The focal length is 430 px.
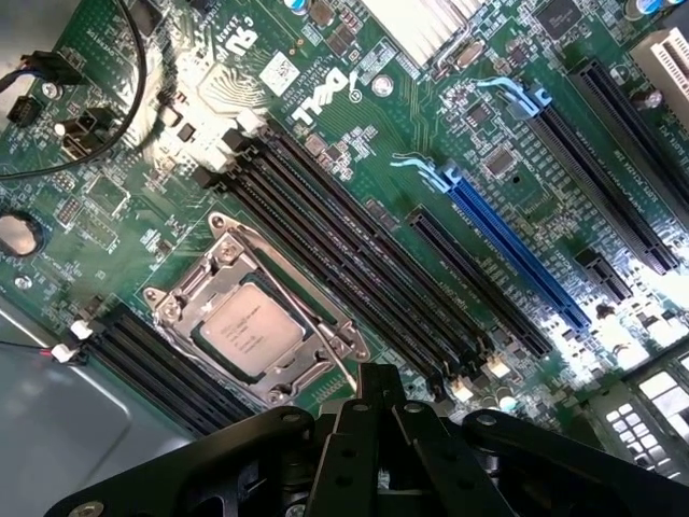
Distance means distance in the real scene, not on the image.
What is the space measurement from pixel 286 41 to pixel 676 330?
0.212m

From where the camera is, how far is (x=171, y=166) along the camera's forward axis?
0.187 metres

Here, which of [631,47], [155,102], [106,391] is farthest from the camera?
[106,391]

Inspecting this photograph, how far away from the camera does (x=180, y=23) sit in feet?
0.542

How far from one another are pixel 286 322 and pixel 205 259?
48mm

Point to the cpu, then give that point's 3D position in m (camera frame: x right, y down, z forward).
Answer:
(244,329), at (-0.048, 0.032, 0.205)

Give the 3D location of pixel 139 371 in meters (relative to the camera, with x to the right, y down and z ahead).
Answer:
(-0.111, 0.058, 0.227)

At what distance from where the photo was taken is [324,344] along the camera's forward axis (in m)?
0.200

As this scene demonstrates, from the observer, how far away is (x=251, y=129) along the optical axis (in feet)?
0.525

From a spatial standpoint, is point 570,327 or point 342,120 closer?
point 342,120

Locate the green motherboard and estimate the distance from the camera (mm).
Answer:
[355,161], 178 mm

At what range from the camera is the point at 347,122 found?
0.173 m

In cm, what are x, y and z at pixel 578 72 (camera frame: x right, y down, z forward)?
(8.4, -6.8, 15.0)

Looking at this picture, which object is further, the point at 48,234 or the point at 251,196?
the point at 48,234

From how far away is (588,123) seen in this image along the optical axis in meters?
0.164

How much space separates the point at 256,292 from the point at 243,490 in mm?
112

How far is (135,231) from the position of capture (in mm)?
201

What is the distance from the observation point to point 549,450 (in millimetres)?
90

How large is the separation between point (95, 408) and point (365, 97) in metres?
0.208
